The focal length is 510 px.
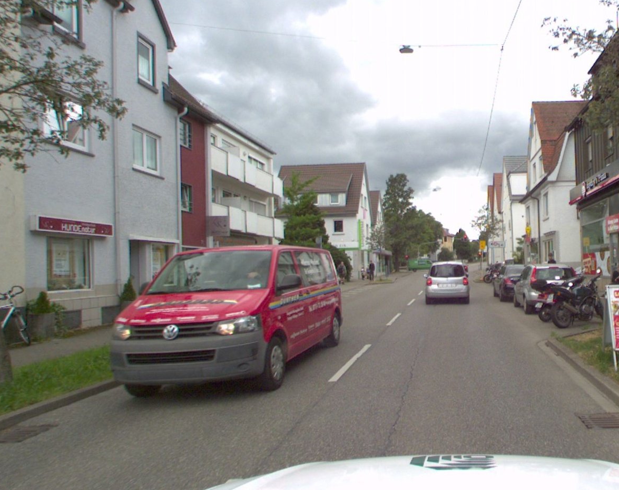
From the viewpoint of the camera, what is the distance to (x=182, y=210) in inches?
803

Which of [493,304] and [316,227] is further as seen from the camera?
[316,227]

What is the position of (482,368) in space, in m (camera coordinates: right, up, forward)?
(2.48, -1.75, 6.91)

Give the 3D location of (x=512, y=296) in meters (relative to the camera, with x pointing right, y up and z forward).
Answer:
(7.68, -1.89, 18.05)

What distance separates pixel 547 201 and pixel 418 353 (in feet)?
85.8

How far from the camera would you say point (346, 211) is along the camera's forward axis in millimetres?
53160

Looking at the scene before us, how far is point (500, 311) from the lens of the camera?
14.7 m

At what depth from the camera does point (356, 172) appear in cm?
5715

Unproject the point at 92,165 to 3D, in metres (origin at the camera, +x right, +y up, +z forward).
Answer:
(-5.49, 2.10, 15.94)

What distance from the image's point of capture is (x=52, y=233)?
14.5 meters

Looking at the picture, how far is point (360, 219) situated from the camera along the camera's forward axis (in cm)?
5336

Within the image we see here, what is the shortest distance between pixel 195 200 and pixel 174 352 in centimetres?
1538

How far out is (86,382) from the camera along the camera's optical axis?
7998 mm

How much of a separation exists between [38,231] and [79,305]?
88.1 inches

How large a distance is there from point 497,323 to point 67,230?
1085 centimetres

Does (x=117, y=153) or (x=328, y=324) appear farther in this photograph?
(x=117, y=153)

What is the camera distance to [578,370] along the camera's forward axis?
20.8ft

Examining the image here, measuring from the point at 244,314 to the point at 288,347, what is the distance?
0.83m

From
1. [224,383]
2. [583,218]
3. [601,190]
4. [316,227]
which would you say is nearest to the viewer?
[224,383]

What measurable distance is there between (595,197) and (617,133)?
15.1 metres

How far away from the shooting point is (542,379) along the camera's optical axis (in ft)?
19.7

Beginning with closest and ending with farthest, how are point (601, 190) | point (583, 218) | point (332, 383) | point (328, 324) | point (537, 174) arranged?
1. point (332, 383)
2. point (328, 324)
3. point (601, 190)
4. point (583, 218)
5. point (537, 174)

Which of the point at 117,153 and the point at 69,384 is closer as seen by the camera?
the point at 69,384
